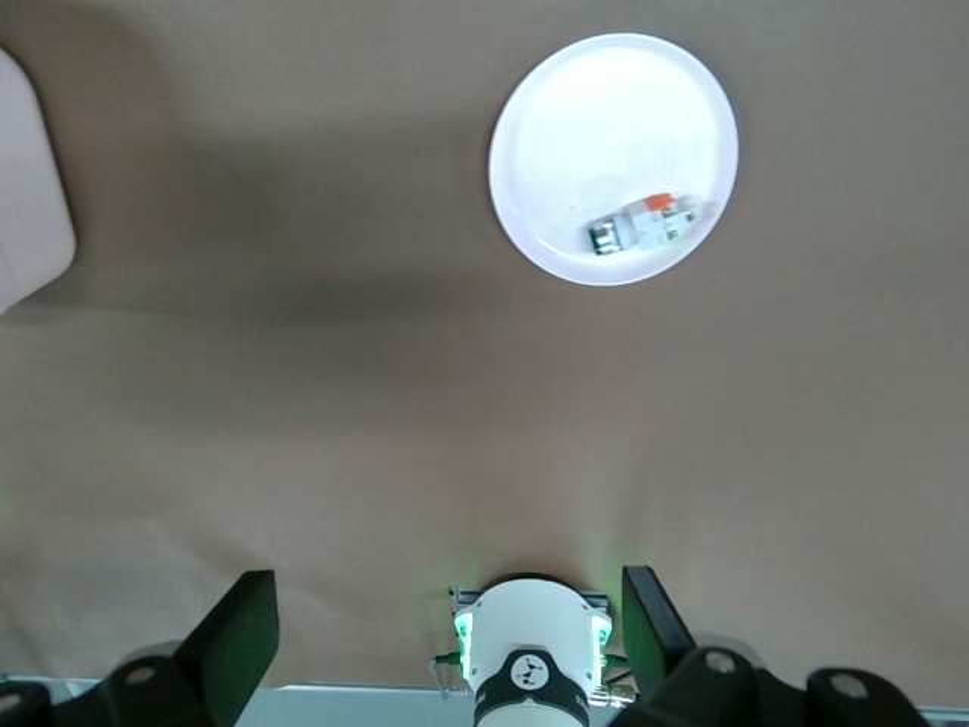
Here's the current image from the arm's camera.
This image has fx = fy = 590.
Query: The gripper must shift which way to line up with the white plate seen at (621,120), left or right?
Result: right
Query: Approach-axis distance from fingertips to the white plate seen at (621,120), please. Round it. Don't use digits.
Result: twelve inches
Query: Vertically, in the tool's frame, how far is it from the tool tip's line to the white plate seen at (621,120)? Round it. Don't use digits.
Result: eight inches up
